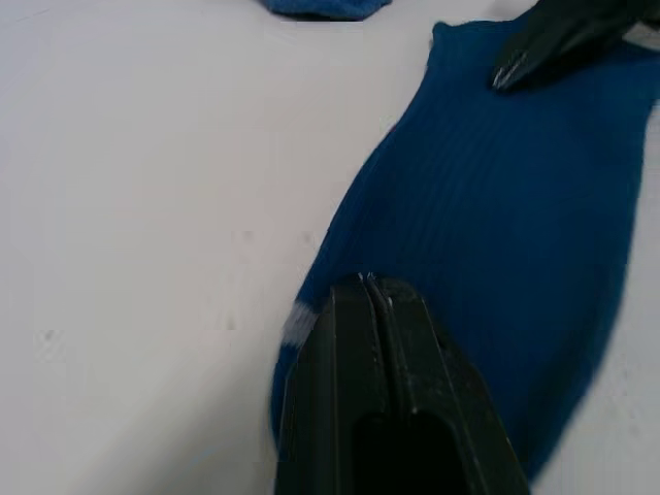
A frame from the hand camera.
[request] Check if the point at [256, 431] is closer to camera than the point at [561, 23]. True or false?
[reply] True
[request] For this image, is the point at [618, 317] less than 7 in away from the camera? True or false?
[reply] True
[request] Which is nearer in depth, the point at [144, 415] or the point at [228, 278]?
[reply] The point at [144, 415]
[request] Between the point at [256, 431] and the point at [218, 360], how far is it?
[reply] 0.8 in
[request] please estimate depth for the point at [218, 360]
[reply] 3.8 in
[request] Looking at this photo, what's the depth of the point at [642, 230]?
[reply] 4.3 in
